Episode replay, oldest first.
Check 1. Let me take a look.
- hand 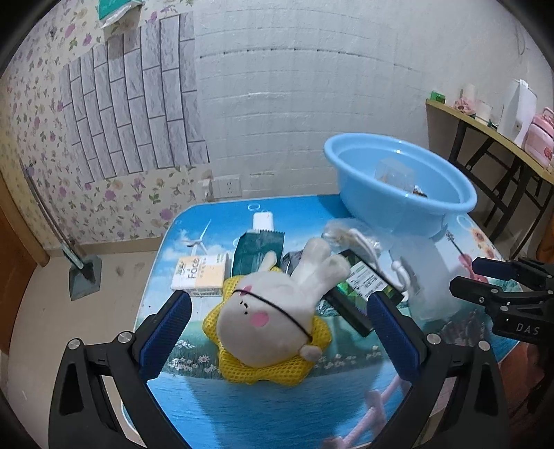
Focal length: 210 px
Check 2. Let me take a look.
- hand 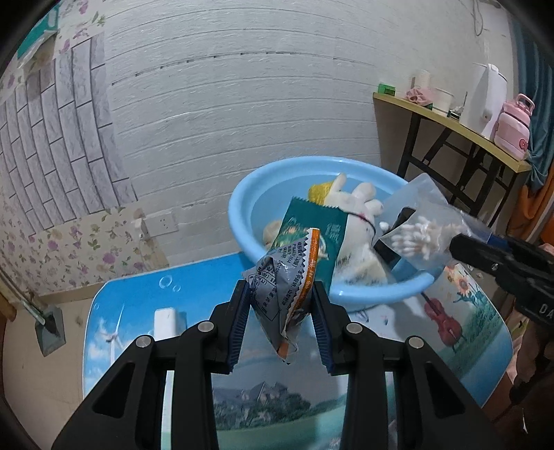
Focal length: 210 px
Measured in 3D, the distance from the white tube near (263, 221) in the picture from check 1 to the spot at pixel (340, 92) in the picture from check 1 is 24.7 inches.
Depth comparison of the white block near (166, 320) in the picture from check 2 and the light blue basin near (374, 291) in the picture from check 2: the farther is the white block.
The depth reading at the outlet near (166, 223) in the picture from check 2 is 27.2 inches.
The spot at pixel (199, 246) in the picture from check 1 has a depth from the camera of 10.8 inches.
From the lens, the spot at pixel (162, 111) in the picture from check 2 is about 18.0 inches away.
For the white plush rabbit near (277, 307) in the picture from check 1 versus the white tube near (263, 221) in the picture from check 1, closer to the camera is the white plush rabbit.
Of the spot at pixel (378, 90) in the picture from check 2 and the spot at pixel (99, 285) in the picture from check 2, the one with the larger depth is the spot at pixel (99, 285) in the picture from check 2.
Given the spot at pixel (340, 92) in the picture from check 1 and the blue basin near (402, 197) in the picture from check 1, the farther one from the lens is the spot at pixel (340, 92) in the picture from check 1.
